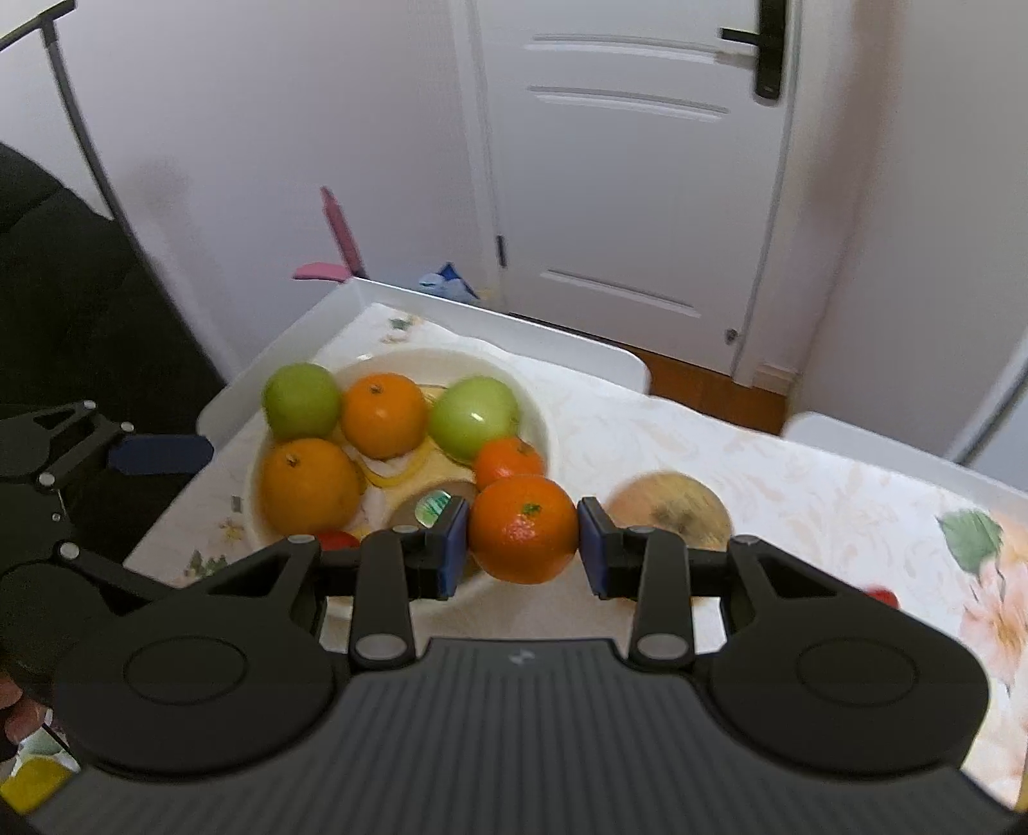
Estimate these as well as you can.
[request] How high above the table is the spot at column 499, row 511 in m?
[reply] roughly 0.139 m
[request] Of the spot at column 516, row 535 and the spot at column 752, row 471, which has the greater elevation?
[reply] the spot at column 516, row 535
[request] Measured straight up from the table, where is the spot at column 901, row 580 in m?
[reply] roughly 0.000 m
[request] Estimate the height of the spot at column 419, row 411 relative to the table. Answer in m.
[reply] roughly 0.028 m
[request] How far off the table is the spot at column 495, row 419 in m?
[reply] roughly 0.042 m
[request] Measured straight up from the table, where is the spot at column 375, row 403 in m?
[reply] roughly 0.041 m
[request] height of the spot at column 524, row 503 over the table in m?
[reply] roughly 0.139 m
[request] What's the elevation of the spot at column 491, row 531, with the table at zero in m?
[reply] roughly 0.137 m
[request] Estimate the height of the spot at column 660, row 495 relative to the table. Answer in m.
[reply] roughly 0.059 m
